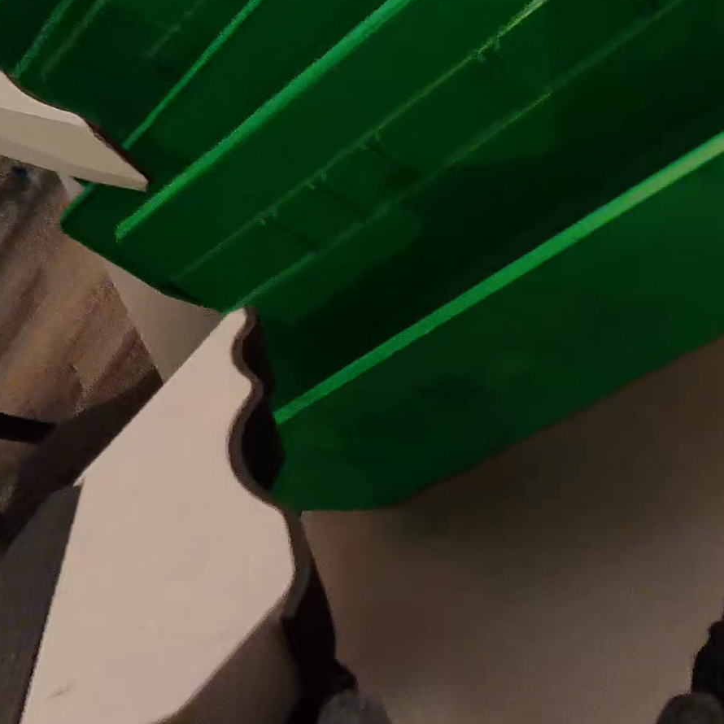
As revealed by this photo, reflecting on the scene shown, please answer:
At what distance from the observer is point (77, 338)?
207.7 centimetres

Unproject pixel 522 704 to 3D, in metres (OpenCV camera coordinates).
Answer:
(0.054, 0.111, 0.206)

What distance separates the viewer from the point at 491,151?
0.216 m

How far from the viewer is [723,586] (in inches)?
6.73

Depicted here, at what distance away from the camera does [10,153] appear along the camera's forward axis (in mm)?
247

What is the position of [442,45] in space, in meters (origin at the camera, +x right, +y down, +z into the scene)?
(0.026, -0.090, 0.186)

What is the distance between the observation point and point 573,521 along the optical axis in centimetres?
21.0

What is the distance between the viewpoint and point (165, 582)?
0.079 meters

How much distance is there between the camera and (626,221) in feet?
0.387

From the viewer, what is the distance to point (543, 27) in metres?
0.181

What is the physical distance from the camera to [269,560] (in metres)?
0.079
